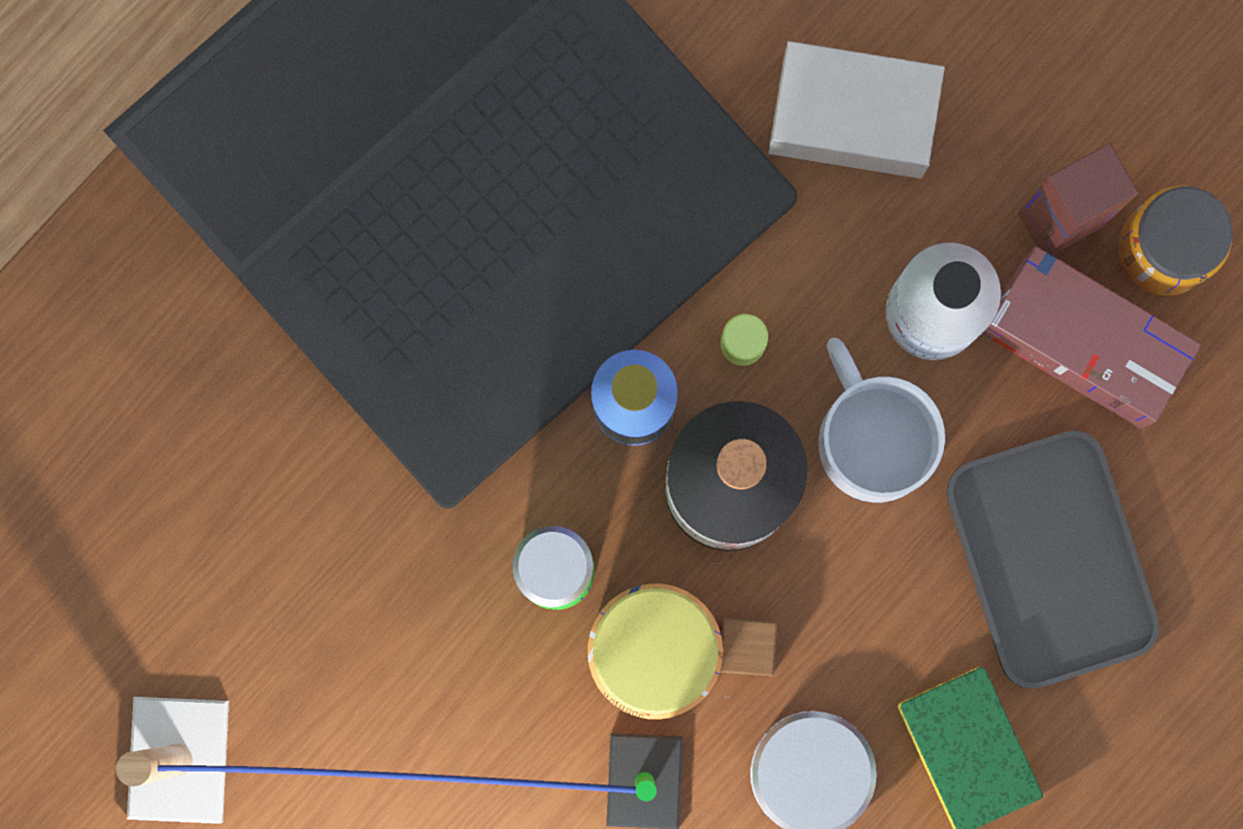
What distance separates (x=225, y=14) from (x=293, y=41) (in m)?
0.85

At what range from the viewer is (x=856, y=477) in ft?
8.59

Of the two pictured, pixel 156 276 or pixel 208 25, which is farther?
pixel 208 25

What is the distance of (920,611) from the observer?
2615mm

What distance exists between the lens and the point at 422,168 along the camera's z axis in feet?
8.61

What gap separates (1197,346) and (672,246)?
0.37 meters

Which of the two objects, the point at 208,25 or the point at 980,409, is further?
the point at 208,25

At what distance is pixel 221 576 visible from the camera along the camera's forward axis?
2618mm

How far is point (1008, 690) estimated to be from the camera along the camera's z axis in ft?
8.57

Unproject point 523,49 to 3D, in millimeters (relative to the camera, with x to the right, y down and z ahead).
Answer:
(-68, -255, 2630)

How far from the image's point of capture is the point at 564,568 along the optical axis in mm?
2484

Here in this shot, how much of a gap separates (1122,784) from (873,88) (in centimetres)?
50.9

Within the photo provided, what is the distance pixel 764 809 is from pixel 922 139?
1.537 ft

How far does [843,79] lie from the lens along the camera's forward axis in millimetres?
2571

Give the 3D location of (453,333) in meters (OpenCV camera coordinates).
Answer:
(-0.117, -0.056, 2.617)

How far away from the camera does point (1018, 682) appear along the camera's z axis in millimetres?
2599

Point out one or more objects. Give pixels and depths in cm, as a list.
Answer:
- bottle (634, 397): 246.4 cm
- box (1091, 338): 255.1 cm
